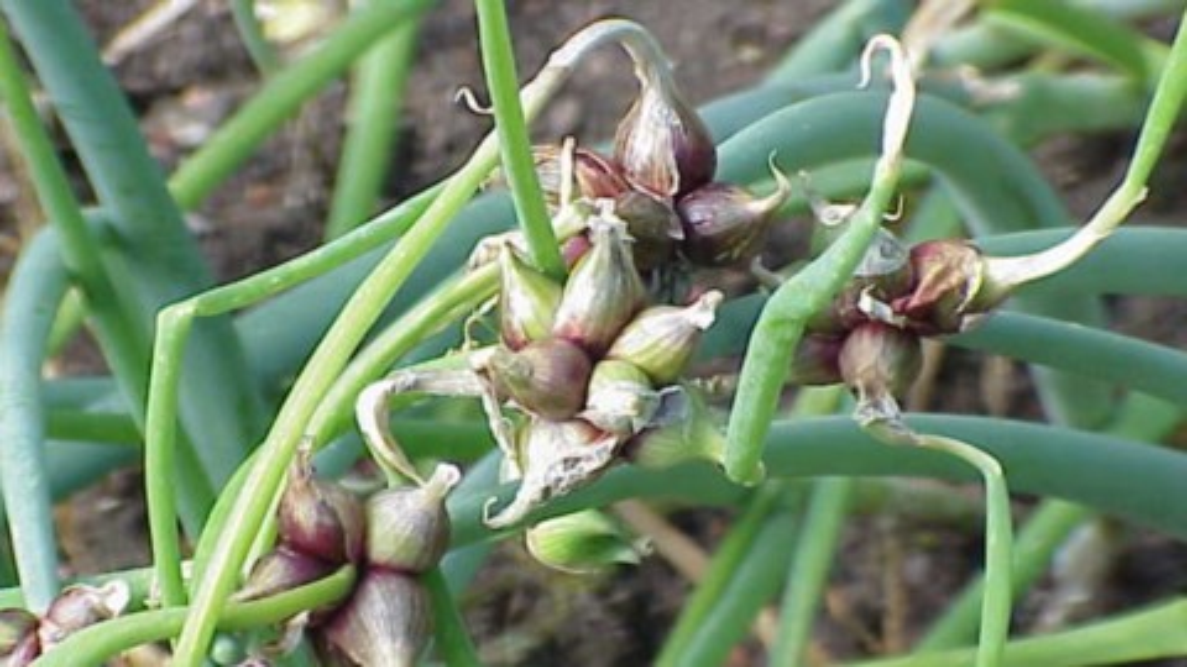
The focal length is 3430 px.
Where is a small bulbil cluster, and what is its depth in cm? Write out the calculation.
Pixel: (587, 364)
Endpoints: (520, 520), (624, 223)
Span in pixels = √((624 − 520)² + (520 − 223)²) = 315 px
Real span ≈ 4.8 cm
Distance = focal length × real span / span in pixels = 3430 × 4.8 / 315 = 52.3 cm
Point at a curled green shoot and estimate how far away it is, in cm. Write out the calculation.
Pixel: (814, 287)
Endpoints: (725, 470), (908, 65)
Span in pixels = √((908 − 725)² + (470 − 65)²) = 444 px
Real span ≈ 6.6 cm
Distance = focal length × real span / span in pixels = 3430 × 6.6 / 444 = 51.0 cm
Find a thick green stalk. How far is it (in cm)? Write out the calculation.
Pixel: (349, 344)
Endpoints: (176, 660), (607, 23)
Span in pixels = √((607 − 176)² + (660 − 23)²) = 769 px
Real span ≈ 12.1 cm
Distance = focal length × real span / span in pixels = 3430 × 12.1 / 769 = 54.0 cm
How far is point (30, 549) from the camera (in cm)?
59.6
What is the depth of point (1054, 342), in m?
0.607
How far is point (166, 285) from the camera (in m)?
0.738
